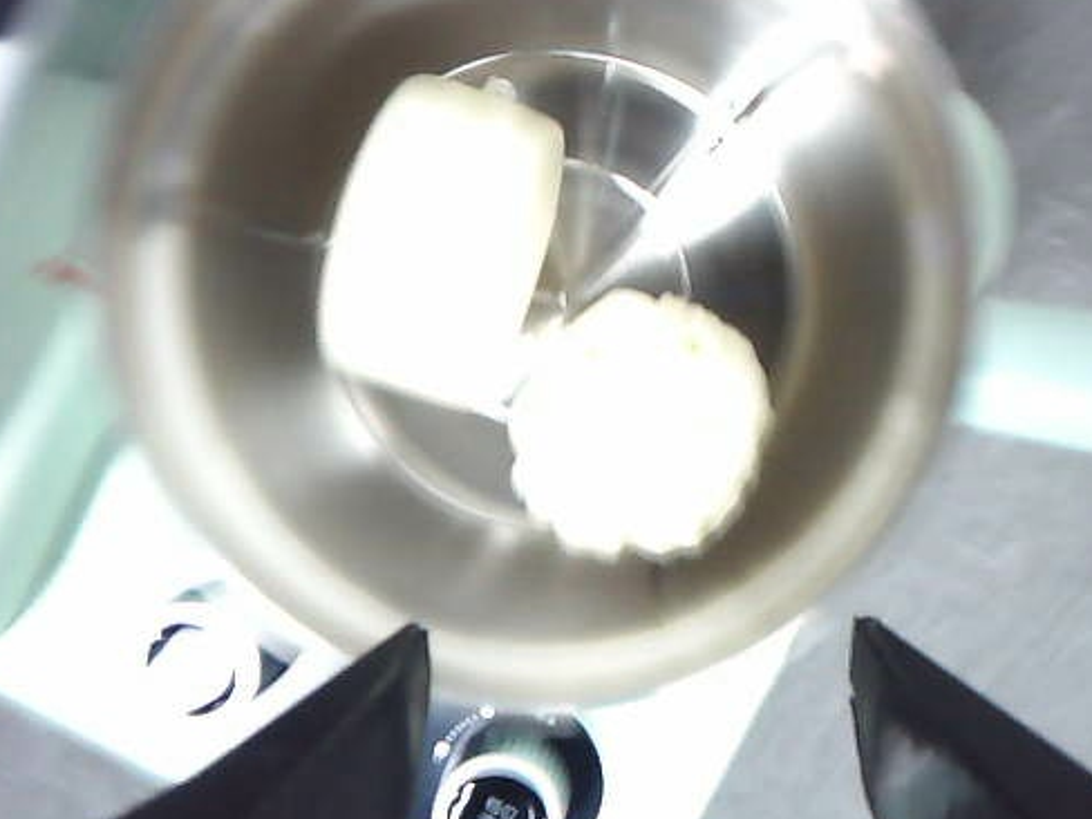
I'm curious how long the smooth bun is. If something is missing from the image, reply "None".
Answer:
close to 6 centimetres
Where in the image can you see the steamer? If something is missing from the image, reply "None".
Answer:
(842, 504)
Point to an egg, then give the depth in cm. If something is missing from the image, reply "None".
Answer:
None
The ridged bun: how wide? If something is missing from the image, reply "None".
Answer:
Somewhere near 5 centimetres.
